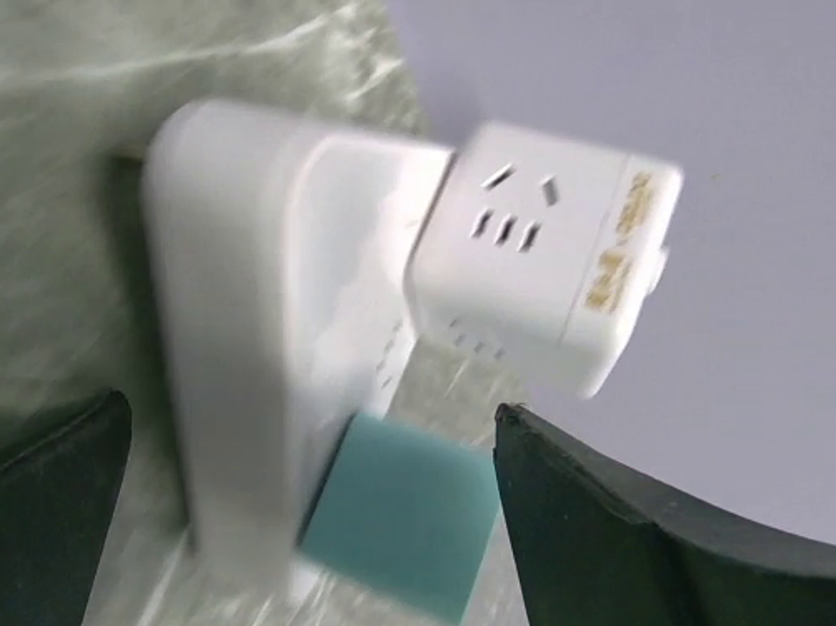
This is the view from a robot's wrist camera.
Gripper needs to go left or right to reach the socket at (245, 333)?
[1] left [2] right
[1] left
